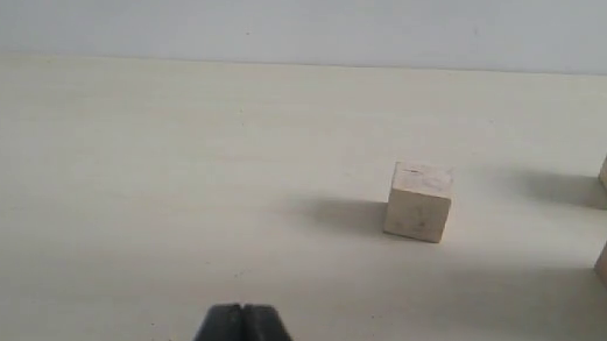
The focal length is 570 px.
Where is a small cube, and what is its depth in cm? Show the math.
Pixel: (418, 208)
Opposite edges: (413, 237), (426, 165)
Size in pixels = √((426 - 413)² + (237 - 165)²) = 73 px
True size ≈ 5.3 cm
Depth = focal length · true size / size in pixels = 570 · 5.3 / 73 = 41.4 cm
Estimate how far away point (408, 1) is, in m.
0.620
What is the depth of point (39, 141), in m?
0.514
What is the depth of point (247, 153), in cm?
50.5
